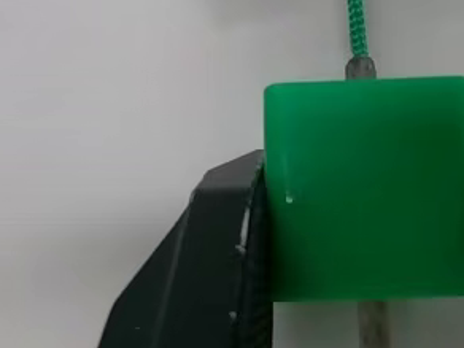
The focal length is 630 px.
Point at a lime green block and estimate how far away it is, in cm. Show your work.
Position in the image: (371, 156)
Endpoints: (368, 80), (379, 299)
Apparent span = √((379 − 368)² + (299 − 80)²) = 219 px
Physical span ≈ 2.8 cm
Distance = focal length × physical span / apparent span = 630 × 2.8 / 219 = 8.1 cm
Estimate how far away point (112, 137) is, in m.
0.114
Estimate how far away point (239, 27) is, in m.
0.117
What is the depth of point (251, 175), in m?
0.081
